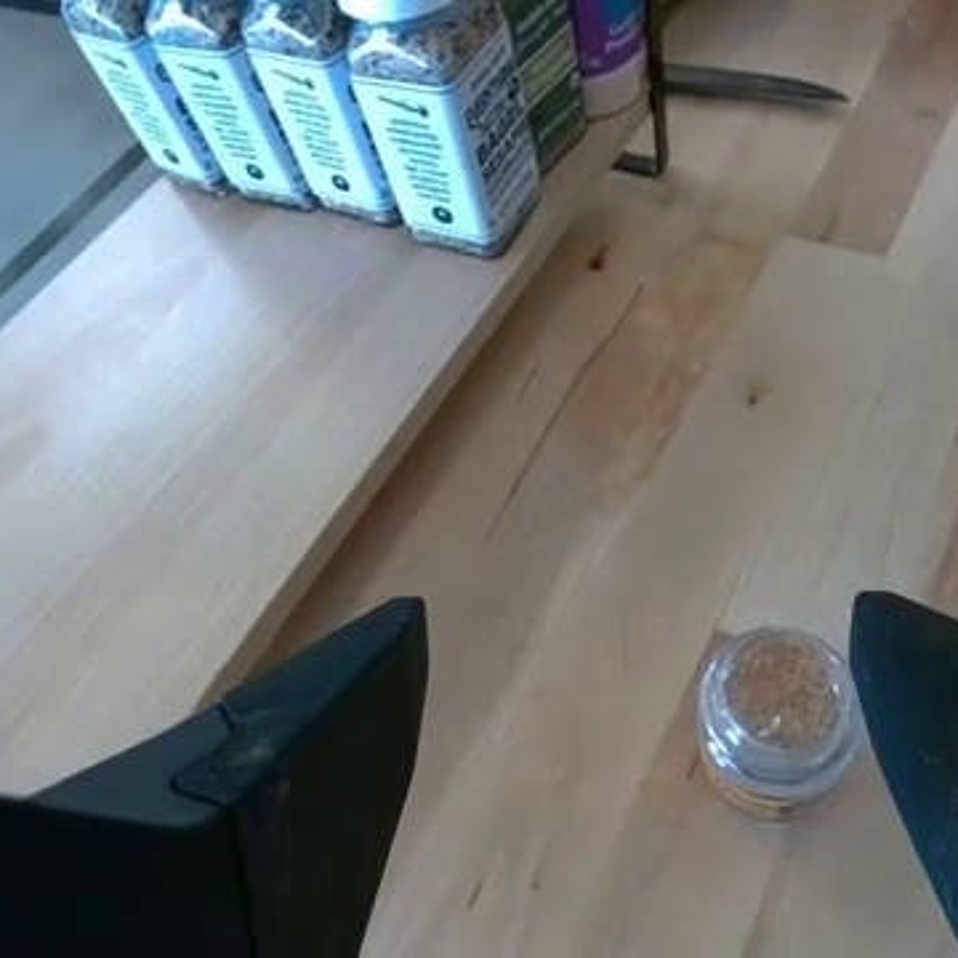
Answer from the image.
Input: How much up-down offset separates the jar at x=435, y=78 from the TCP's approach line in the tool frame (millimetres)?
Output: I'd say 84mm up.
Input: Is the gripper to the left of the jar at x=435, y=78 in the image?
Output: no
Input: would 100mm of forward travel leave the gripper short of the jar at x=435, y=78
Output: yes
